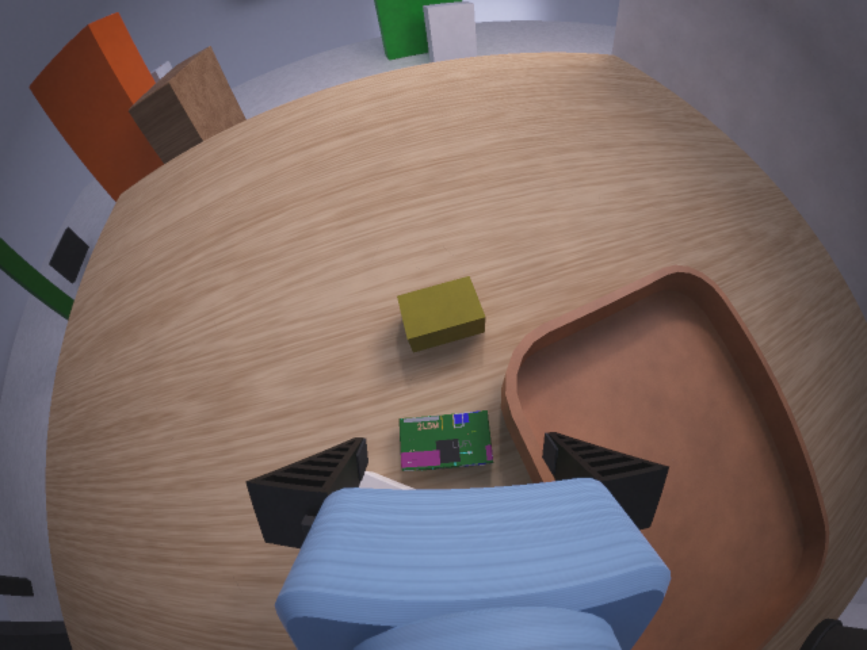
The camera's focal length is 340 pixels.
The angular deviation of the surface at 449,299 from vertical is 90°.
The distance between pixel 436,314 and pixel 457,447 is 10.0cm.
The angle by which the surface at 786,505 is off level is 0°.
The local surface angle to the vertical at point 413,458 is 90°.
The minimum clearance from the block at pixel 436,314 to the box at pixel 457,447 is 5.6cm.
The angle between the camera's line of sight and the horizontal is 62°.
